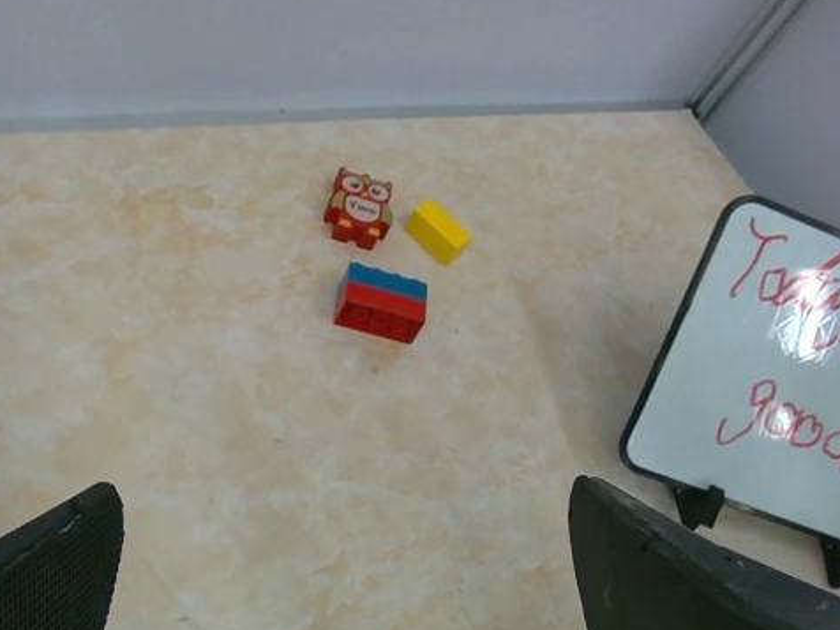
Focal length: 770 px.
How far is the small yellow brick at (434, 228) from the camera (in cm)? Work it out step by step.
Physical size ≈ 5.2 cm
Edges: (416, 210), (459, 254)
Size in the image = √((459 − 416)² + (254 − 210)²) = 62 px
Distance = focal length × physical size ÷ size in the image = 770 × 5.2 ÷ 62 = 64.6 cm
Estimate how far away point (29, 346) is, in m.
0.50
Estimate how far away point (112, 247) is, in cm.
56.0
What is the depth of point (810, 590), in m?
0.09
